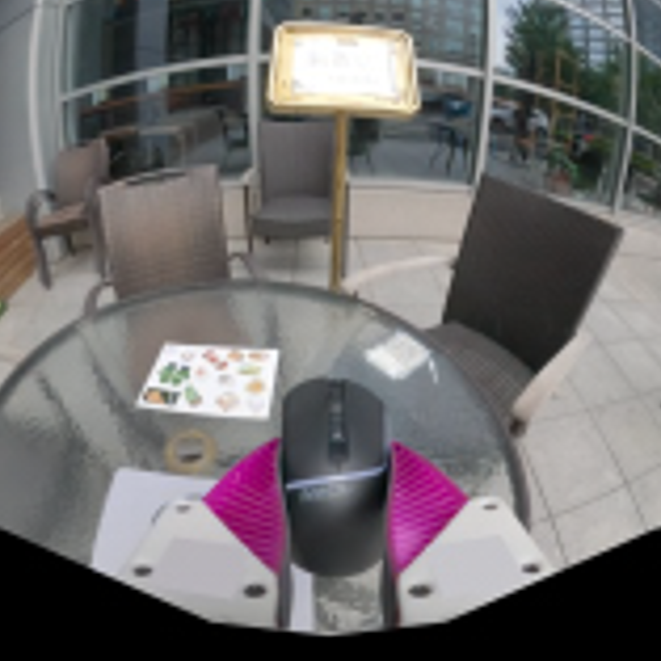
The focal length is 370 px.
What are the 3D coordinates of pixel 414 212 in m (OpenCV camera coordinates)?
(0.680, -0.939, 2.803)

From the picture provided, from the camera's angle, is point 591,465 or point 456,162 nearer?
point 591,465

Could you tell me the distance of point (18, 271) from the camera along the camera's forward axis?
228.3 cm

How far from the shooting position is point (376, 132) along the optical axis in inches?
102.75

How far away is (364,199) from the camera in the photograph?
271.8 cm

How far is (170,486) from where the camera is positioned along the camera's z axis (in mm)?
415

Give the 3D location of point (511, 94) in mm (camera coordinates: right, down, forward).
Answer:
(1500, -1895, 2279)

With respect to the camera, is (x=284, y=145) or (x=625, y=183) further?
(x=625, y=183)

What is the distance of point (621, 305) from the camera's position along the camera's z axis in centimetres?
216.8

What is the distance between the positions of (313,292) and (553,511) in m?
1.20

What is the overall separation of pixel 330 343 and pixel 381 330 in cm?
10.1

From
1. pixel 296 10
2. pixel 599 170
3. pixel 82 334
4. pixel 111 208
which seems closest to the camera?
pixel 82 334

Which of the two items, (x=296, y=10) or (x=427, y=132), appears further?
(x=427, y=132)

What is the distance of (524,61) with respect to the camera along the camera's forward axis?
6.743 ft

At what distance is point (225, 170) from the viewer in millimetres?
2689

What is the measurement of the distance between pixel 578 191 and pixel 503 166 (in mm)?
934

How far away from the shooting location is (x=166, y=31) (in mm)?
1968

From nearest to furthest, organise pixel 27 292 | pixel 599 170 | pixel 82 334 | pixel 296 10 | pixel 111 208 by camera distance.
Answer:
1. pixel 82 334
2. pixel 111 208
3. pixel 296 10
4. pixel 27 292
5. pixel 599 170

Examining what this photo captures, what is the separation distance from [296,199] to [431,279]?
41.73 inches

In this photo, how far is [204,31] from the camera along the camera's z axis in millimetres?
2002

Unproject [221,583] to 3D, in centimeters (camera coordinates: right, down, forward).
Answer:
(-2.5, 5.9, 6.7)

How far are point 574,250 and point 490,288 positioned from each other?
32.4cm

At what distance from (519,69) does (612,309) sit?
2.04 m
